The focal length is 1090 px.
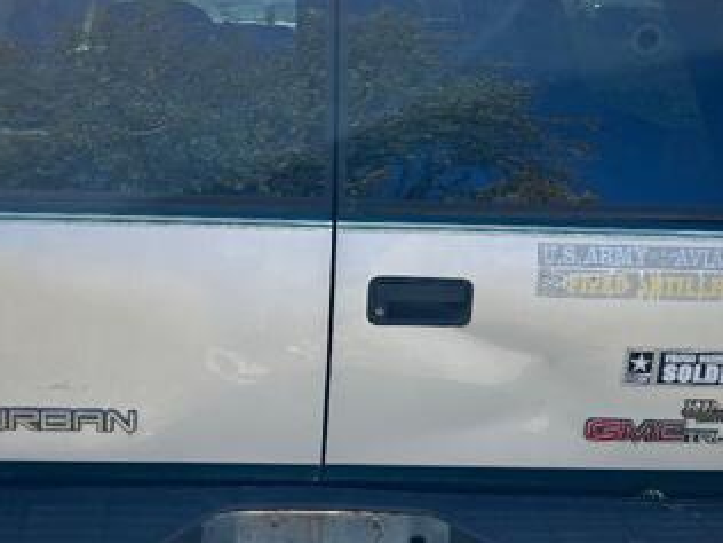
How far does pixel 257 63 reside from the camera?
7.82ft

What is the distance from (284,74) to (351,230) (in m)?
0.40

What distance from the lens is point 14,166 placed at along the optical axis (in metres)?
2.22

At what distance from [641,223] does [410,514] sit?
2.54 feet

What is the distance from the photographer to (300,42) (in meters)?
2.38

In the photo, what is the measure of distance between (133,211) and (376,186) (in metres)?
0.50

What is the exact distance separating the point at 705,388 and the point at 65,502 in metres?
1.38

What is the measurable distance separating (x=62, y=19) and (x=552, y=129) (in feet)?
3.64

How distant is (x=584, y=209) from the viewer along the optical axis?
2.30 m

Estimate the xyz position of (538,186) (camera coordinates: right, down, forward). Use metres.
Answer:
(0.37, -0.18, 2.32)

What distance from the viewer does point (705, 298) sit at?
232 centimetres

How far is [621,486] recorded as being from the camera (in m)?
2.45

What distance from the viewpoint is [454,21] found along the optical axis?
8.13 ft

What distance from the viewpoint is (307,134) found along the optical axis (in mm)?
2295

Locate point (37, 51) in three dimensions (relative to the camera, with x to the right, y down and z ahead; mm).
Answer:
(-713, -484, 2348)

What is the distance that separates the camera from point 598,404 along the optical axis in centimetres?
236

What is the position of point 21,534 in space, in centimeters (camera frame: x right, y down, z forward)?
(-68, 53, 216)

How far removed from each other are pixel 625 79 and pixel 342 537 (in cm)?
119
